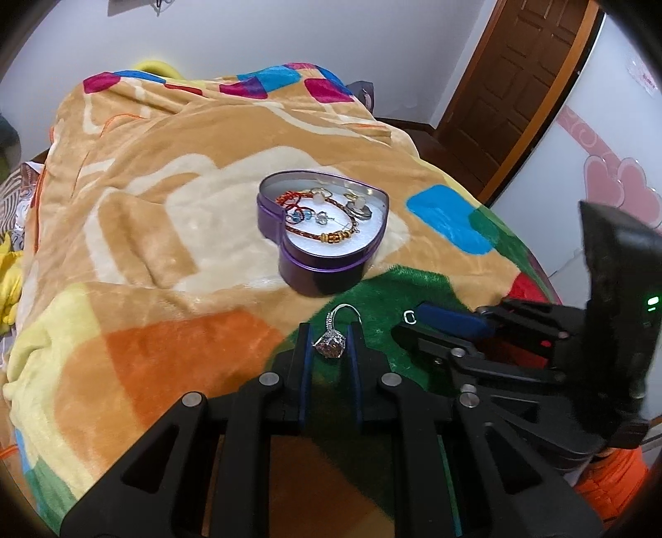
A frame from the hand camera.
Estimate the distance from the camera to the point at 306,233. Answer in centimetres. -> approx. 16.7 cm
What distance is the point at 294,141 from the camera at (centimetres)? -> approx. 25.4 cm
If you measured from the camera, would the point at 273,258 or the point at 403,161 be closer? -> the point at 273,258
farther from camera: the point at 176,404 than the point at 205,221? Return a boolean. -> false
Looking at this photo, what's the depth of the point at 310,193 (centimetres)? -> approx. 19.9 cm
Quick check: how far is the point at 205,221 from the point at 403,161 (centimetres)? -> approx. 24.4 cm
